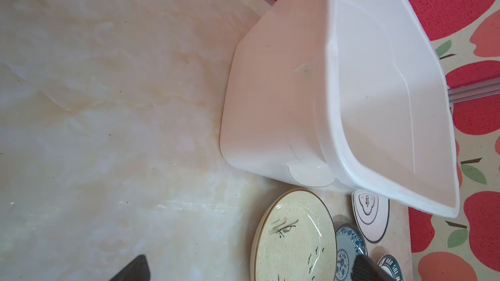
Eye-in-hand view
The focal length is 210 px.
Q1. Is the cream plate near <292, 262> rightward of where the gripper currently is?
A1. Yes.

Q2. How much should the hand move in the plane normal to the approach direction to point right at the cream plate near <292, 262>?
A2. Move the gripper 0.062 m right and 0.206 m down.

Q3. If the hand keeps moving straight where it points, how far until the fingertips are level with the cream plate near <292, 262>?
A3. 0.148 m in the pointing direction.

